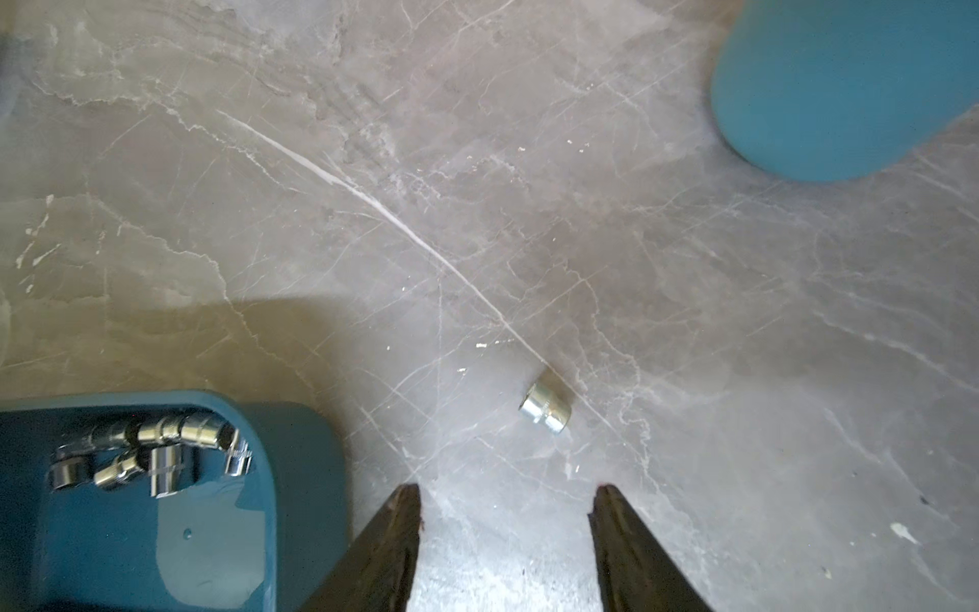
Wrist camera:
required vertical gripper shift to the blue vase @ (841, 79), wrist frame:
up 0.102 m
the silver socket @ (542, 406) along-axis offset from the jaw tips:
0.072 m
the blue vase @ (841, 79) forward distance from tips along the tool axis:
0.092 m
the silver socket @ (542, 406) side-to-side offset from the fingertips:
right 0.023 m
